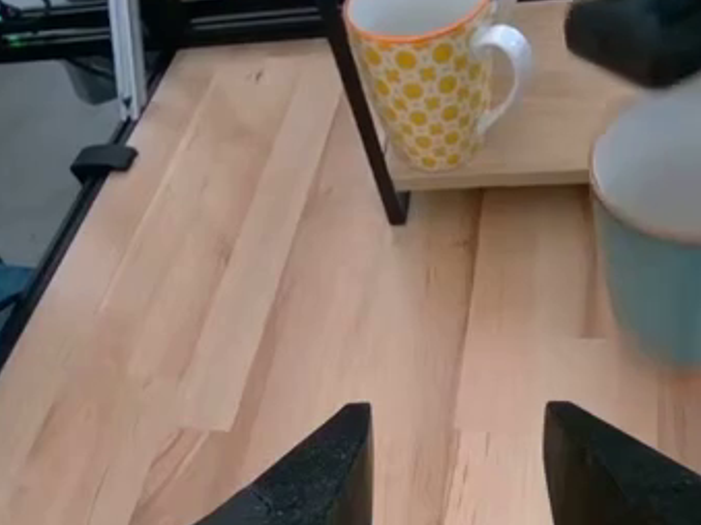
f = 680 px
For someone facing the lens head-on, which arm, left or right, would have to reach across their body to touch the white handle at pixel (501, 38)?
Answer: right
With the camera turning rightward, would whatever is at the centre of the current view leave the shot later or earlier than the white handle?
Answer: earlier
